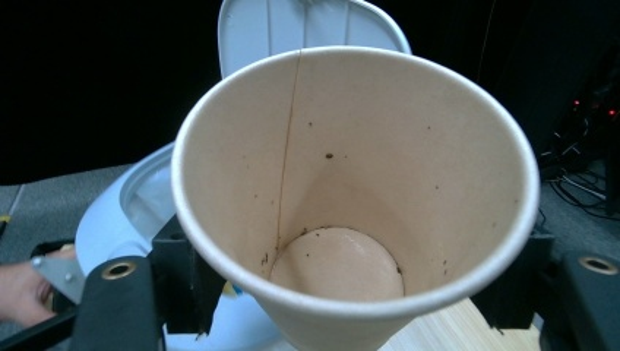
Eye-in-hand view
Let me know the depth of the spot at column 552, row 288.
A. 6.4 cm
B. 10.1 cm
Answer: A.
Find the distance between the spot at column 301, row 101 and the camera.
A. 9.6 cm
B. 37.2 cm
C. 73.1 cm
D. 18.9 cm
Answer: A.
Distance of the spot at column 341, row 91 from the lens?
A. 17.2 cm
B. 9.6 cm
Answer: B.
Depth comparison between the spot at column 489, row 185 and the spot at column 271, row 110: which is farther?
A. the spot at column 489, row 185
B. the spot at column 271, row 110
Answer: B.
